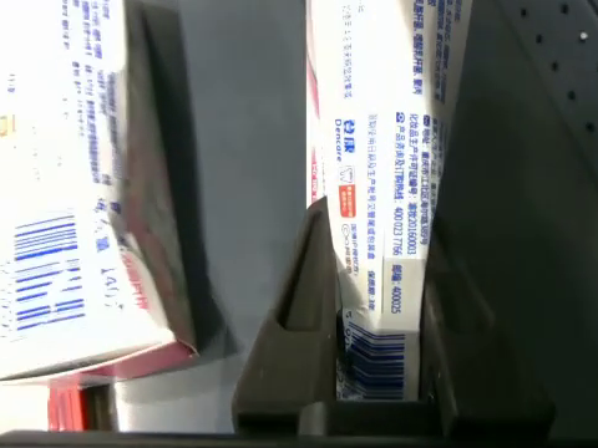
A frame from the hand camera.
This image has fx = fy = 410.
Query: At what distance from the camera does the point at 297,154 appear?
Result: Depth: 8.8 inches.
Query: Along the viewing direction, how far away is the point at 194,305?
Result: Around 7.1 inches.
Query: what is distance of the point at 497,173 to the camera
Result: Roughly 9.7 inches from the viewpoint.
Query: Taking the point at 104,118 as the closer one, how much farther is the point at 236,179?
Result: The point at 236,179 is farther by 3.0 inches.
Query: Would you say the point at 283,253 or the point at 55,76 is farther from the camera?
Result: The point at 283,253.
